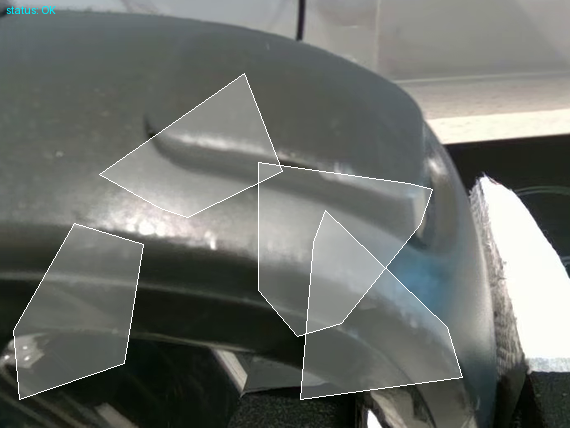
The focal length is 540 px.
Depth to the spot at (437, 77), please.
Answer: Roughly 59.3 cm.
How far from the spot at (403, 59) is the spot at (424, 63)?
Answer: About 2.5 cm apart.
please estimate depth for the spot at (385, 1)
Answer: Close to 53.1 cm.
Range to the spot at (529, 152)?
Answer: Approximately 55.5 cm.
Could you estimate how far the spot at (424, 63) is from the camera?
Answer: About 57.9 cm from the camera.
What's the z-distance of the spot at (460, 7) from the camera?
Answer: I'd estimate 54.3 cm.
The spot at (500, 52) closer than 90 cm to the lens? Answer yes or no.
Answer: Yes.
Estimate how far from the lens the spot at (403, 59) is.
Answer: 57.8 cm.
